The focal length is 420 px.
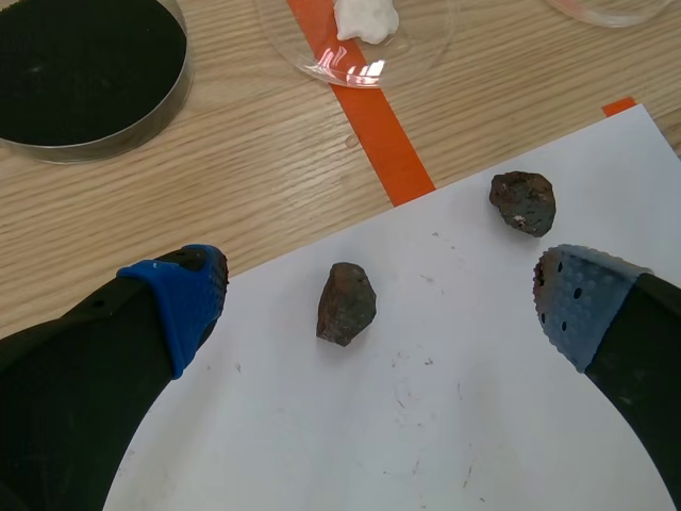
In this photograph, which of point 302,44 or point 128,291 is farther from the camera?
point 302,44

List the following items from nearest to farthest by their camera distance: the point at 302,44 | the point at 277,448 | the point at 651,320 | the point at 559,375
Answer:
the point at 651,320 → the point at 277,448 → the point at 559,375 → the point at 302,44

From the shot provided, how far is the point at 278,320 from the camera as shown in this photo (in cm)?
14.9

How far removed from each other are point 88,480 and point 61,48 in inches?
6.57

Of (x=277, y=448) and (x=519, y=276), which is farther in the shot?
(x=519, y=276)

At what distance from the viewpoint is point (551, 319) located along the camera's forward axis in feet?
0.340

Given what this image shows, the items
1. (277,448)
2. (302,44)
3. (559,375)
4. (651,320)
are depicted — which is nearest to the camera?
(651,320)

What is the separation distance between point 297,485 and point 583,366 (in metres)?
0.095

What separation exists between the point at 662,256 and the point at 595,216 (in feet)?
0.110

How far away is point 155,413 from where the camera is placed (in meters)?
0.136

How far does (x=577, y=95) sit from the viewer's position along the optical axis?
0.195 metres

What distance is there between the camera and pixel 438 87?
186 millimetres

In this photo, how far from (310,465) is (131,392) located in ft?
0.254

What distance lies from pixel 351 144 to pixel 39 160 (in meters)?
0.117

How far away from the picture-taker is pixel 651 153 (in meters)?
0.192

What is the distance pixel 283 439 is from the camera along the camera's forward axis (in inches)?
5.49

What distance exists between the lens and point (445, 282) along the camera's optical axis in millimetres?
162

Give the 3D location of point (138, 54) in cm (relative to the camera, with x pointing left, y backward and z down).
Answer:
(8.2, -16.5, -8.3)

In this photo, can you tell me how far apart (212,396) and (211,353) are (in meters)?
0.014

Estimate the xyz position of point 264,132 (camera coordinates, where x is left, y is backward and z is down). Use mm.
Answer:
(32, -168, -53)

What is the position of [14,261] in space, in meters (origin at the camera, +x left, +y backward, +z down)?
(0.114, -0.143, -0.001)

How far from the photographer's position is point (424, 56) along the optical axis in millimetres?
189

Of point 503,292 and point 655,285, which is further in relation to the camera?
point 503,292
